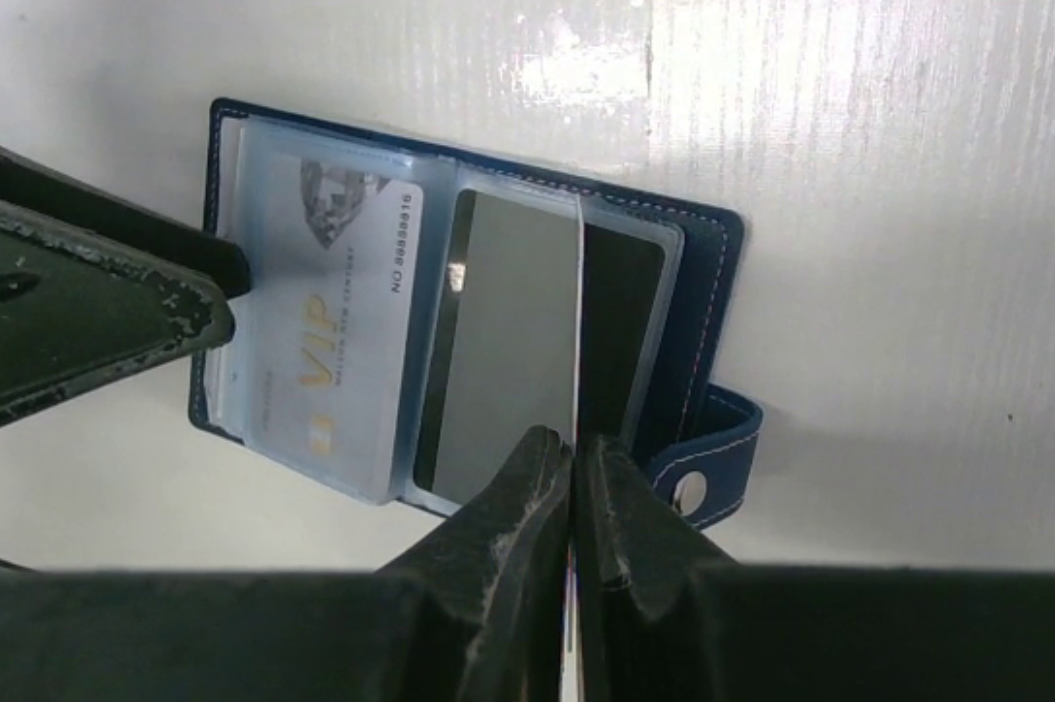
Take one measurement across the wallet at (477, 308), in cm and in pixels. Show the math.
Actual size ≈ 9.5 cm
Opposite edges: (436, 510), (508, 160)
Size in pixels = sqrt((508 - 436)^2 + (510 - 160)^2) = 357 px
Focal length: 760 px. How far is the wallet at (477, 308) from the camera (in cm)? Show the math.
Depth = focal length * actual size / size in pixels = 760 * 9.5 / 357 = 20.2 cm
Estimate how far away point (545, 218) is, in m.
0.179
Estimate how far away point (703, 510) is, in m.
0.170
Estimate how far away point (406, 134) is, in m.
0.201
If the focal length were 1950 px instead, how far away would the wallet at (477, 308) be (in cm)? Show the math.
Depth = focal length * actual size / size in pixels = 1950 * 9.5 / 357 = 51.9 cm
